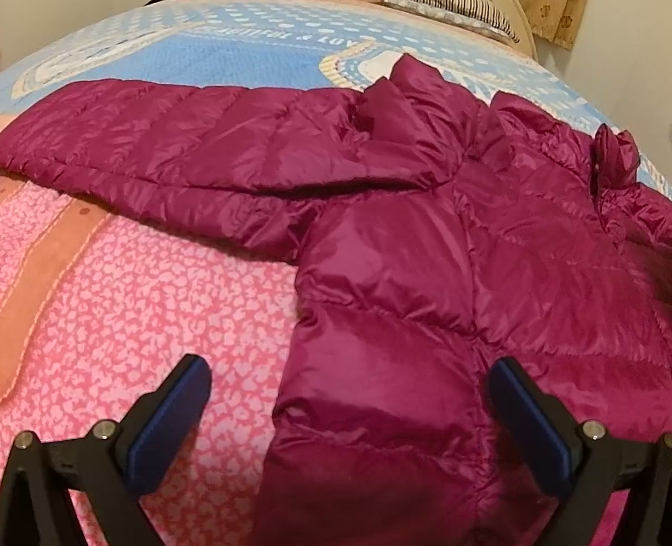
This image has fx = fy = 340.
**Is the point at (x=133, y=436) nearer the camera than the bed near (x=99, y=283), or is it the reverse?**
the point at (x=133, y=436)

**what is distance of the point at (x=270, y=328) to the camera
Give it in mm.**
123mm

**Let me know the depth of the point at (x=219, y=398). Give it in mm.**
103mm

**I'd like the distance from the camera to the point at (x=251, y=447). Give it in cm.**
9.4cm

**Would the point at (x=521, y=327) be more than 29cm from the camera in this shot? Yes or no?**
no

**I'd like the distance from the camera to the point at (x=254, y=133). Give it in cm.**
17.1cm

